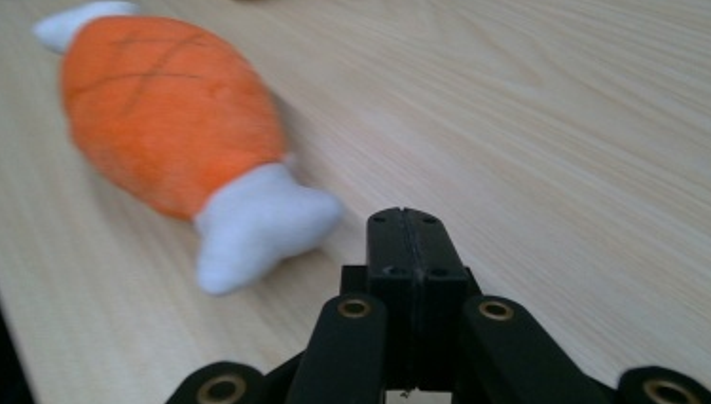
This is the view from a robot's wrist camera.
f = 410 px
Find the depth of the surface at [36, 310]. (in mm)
Roughly 160 mm.
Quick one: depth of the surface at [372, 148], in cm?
It's about 18.8 cm away.
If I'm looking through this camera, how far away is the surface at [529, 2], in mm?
Around 238 mm.
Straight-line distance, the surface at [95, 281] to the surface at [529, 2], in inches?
~10.4 in
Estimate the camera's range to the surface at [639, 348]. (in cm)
It's 12.8 cm away.
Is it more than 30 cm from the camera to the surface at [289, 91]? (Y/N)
N
